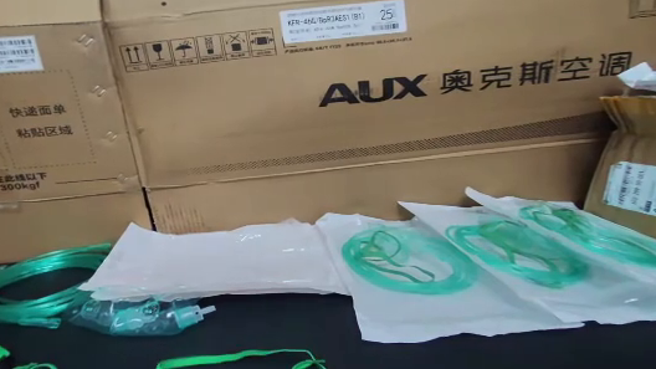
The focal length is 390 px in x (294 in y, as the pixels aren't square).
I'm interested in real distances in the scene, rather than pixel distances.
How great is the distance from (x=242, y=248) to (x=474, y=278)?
0.805 feet

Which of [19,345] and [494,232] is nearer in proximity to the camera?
[19,345]

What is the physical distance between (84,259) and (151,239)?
0.09m

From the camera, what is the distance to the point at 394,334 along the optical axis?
341mm

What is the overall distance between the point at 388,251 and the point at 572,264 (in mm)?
182

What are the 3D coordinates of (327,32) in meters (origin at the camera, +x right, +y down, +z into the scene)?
(-0.003, -0.231, 0.443)

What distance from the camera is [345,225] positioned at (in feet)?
1.74

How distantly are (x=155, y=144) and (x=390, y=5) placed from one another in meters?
0.35

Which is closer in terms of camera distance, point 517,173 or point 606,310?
point 606,310

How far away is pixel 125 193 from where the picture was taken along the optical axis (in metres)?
0.47

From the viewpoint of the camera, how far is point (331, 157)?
501 mm

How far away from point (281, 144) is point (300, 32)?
0.17m

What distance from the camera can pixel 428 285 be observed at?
41.1cm

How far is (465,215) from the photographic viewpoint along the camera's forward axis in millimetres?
569

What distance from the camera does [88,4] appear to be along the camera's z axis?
1.264 ft

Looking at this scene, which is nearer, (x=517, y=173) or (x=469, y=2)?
(x=469, y=2)

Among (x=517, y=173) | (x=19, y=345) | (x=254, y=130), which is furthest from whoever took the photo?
(x=517, y=173)

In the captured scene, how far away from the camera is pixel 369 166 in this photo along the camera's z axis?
1.700 feet

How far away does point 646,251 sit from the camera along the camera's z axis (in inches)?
19.07

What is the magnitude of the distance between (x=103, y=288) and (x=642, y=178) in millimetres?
611

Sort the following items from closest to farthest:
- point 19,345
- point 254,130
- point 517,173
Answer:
1. point 19,345
2. point 254,130
3. point 517,173

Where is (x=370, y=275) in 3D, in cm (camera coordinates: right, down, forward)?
(3.9, 12.0, 41.6)

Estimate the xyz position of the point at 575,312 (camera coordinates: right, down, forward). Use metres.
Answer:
(0.188, 0.132, 0.360)
